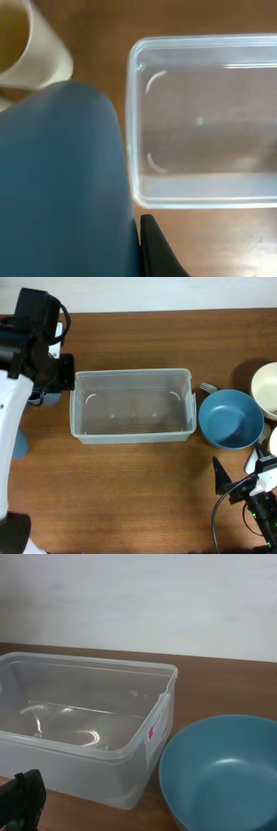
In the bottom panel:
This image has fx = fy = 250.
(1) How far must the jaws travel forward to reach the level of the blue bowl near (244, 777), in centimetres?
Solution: 15.7 centimetres
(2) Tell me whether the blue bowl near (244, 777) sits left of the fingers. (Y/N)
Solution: N
